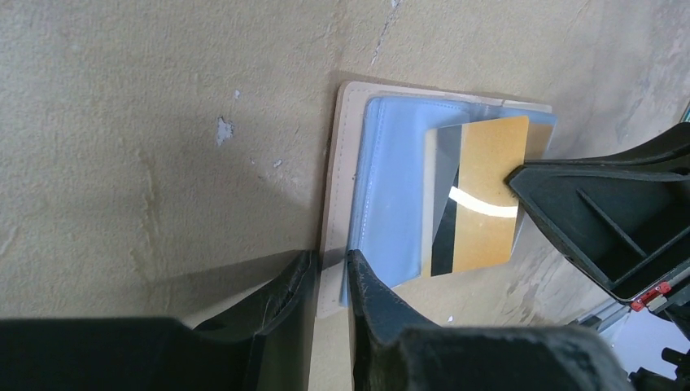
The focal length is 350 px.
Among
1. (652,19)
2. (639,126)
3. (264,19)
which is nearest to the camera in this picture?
(264,19)

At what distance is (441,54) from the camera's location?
15.2 centimetres

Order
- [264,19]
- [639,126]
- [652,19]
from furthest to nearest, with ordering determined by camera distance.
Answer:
[639,126] > [652,19] > [264,19]

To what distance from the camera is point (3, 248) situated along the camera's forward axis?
0.299 feet

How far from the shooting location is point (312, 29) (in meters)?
0.12

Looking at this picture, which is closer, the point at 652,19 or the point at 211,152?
the point at 211,152

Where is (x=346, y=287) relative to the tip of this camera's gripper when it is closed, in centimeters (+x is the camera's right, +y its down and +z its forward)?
(0.6, 1.6, 1.2)

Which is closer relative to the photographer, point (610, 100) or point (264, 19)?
point (264, 19)

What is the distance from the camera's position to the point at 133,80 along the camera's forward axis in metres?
0.09

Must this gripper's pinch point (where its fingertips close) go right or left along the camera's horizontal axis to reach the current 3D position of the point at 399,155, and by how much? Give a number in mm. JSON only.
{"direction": "right", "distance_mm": 29}

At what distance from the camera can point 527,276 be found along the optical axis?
307mm

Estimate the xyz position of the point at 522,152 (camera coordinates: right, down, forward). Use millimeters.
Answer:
(91, -24, 184)

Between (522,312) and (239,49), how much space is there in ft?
1.12

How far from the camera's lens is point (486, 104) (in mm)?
178

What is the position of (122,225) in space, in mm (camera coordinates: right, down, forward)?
(-69, 8, 105)

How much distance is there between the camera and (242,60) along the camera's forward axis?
0.11m

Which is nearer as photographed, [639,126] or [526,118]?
[526,118]

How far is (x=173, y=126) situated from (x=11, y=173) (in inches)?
1.54

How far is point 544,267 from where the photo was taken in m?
0.32

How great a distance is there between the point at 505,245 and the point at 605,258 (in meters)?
0.05

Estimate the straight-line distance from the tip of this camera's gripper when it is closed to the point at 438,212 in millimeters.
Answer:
59

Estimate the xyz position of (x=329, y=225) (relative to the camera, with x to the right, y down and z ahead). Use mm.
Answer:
(-8, 11, 144)

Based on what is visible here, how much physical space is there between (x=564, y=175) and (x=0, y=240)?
215 millimetres

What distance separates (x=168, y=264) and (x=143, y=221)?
1.8 cm

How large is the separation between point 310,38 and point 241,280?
0.09m

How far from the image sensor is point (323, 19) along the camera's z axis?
116 mm

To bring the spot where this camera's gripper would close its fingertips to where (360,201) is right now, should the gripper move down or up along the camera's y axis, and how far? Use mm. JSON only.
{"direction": "up", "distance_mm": 24}
